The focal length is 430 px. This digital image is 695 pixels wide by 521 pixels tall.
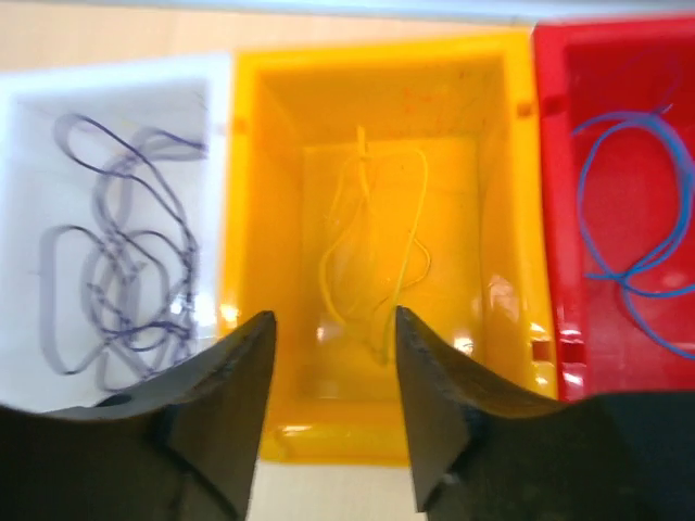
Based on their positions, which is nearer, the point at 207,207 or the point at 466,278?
the point at 207,207

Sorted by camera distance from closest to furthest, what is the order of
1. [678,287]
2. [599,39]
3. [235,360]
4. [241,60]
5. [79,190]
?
[235,360] < [599,39] < [241,60] < [678,287] < [79,190]

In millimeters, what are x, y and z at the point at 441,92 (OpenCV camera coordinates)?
(41, -76, 190)

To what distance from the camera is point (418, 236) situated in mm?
234

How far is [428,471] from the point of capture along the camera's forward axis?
0.087 m

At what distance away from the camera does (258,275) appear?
18.4 centimetres

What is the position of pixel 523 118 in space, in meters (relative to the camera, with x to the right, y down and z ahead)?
(0.066, -0.055, 0.162)

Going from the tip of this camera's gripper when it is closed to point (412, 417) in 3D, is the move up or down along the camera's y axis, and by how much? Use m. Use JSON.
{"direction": "down", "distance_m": 0.020}

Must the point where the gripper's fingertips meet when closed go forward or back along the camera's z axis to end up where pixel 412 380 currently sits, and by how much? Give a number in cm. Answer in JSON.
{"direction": "back", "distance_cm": 4.1}

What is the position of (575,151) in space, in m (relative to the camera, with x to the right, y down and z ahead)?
(0.120, -0.060, 0.227)

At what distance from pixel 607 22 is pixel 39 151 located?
26.2 cm

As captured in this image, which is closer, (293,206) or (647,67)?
(647,67)

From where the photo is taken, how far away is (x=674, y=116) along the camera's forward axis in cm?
20.8

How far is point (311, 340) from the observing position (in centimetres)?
23.2

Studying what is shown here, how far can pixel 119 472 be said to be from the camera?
5.4 cm

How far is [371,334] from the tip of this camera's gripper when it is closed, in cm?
8.2

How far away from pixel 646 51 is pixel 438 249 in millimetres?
121

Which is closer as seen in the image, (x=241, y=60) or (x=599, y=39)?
(x=599, y=39)

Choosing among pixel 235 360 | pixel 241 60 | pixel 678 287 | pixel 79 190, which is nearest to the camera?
pixel 235 360

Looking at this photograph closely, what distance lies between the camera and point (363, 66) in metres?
0.178

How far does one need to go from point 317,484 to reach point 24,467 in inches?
8.45

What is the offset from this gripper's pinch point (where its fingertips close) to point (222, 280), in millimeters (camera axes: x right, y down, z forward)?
(-45, -12, 20)

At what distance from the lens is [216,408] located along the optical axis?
3.23 inches

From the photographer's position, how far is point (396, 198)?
0.236m

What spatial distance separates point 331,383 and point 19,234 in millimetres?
169

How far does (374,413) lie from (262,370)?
3.53 inches

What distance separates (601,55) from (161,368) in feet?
0.864
